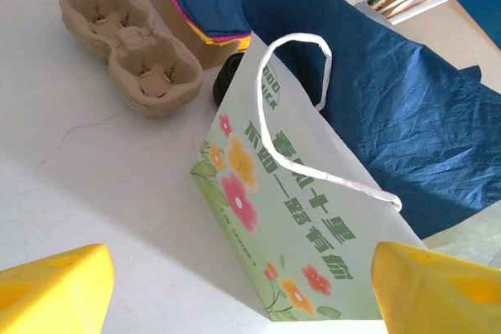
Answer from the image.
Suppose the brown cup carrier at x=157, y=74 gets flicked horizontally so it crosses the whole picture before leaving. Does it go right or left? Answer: right
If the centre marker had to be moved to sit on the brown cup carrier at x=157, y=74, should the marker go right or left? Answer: left
